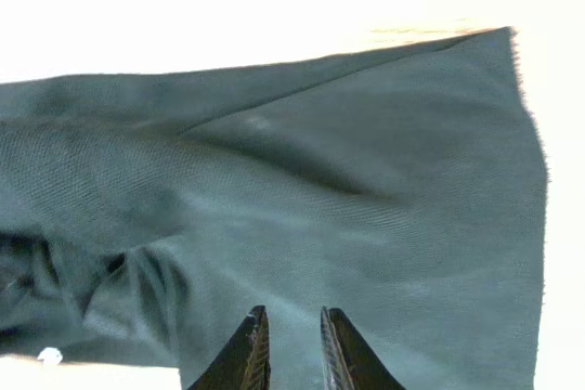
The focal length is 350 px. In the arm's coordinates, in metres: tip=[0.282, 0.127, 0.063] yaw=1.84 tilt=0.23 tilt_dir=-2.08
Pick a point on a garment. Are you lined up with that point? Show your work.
Garment: pixel (303, 185)
Going straight down, the gripper lands at: (327, 229)
Offset right in the image ≈ -0.011 m
Offset up in the image ≈ 0.021 m
Image right, in the arm's axes = (cos(yaw), sin(yaw)) = (cos(1.84), sin(1.84)) = (-0.266, 0.964)
Image up, in the arm's axes = (-sin(yaw), cos(yaw)) = (-0.964, -0.266)
Move = offset right × image right + offset up × image up = -0.011 × (-0.266, 0.964) + 0.021 × (-0.964, -0.266) = (-0.017, -0.016) m
Target = tip + move = (0.282, 0.127) + (-0.017, -0.016) = (0.265, 0.111) m
Distance to move = √((-0.017)² + (-0.016)²) = 0.023 m
Lined up (within 0.02 m)? 0.023 ≥ 0.02, so no
